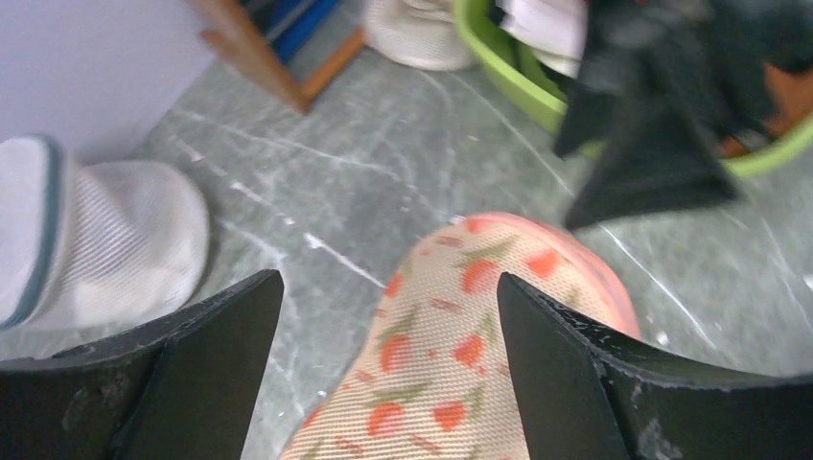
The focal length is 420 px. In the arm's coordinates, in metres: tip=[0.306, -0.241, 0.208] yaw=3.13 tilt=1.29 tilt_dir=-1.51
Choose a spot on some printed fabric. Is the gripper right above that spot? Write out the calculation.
Printed fabric: at (451, 355)
Going straight down, the gripper lands at: (450, 340)
Error right in the picture: about 0.000 m
Error up in the picture: about -0.010 m
Picture right, in the arm's axes = (cos(yaw), sin(yaw)) = (cos(3.13), sin(3.13)) = (-1.000, 0.012)
Picture up, in the arm's axes = (-sin(yaw), cos(yaw)) = (-0.012, -1.000)
Move = error right * picture right + error up * picture up = 0.000 * (-1.000, 0.012) + (-0.010) * (-0.012, -1.000) = (0.000, 0.010) m
Target = tip + move = (0.306, -0.241) + (0.000, 0.010) = (0.306, -0.231) m
Distance to move = sqrt(0.000^2 + 0.010^2) = 0.010 m
Lined up (within 0.02 m)? 0.010 < 0.02, so yes
